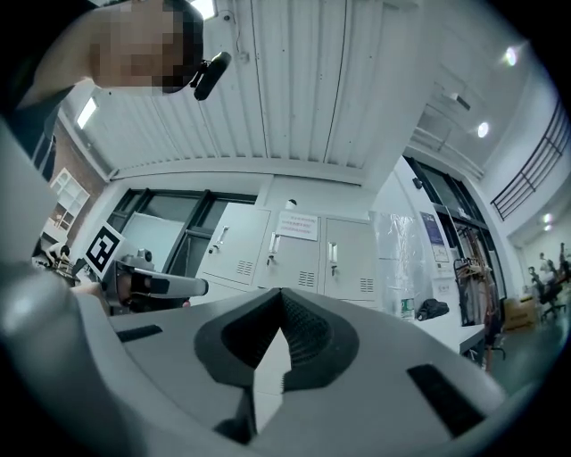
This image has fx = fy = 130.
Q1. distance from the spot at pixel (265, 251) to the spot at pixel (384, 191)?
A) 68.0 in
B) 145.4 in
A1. A)

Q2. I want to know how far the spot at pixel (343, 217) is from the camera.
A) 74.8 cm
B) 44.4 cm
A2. A)

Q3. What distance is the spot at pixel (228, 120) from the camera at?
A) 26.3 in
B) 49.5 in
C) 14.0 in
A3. B)

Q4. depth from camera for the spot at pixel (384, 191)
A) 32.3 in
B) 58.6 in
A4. B)

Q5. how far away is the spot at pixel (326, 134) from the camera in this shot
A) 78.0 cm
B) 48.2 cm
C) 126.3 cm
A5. C)

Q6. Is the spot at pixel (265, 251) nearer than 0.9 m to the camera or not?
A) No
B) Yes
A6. B)

